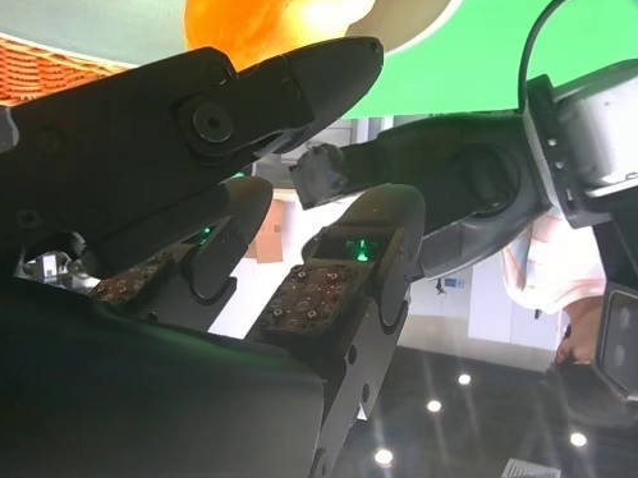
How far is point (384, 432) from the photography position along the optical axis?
3.969 metres

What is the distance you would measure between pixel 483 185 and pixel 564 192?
1.32 inches

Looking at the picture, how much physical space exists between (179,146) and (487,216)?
0.577 ft

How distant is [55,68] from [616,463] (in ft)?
13.469

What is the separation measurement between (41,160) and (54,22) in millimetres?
182

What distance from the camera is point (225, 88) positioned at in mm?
82

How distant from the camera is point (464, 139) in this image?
22.6 centimetres

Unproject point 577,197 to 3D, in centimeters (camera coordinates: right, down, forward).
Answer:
(11.0, -1.8, 20.9)

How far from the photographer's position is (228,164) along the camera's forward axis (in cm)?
8.3

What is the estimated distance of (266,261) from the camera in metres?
2.451

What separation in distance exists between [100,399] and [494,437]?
4209 mm

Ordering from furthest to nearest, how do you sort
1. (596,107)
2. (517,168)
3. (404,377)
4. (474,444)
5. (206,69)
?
(404,377) > (474,444) > (517,168) > (596,107) > (206,69)

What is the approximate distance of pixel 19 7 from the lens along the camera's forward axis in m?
0.202

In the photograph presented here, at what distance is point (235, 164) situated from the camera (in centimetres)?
8.4

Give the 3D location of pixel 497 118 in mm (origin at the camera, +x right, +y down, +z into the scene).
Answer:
(81, -55, 223)

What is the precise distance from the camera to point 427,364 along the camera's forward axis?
14.870 feet

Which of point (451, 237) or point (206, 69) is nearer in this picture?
point (206, 69)

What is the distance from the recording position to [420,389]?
14.244 ft

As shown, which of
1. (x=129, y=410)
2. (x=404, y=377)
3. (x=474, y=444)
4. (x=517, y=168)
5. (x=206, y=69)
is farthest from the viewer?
(x=404, y=377)

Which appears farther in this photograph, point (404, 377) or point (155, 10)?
point (404, 377)

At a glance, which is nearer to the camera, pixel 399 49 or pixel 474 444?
pixel 399 49

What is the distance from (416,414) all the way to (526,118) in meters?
4.242

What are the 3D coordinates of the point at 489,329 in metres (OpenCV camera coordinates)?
(1.396, 0.739, 4.035)
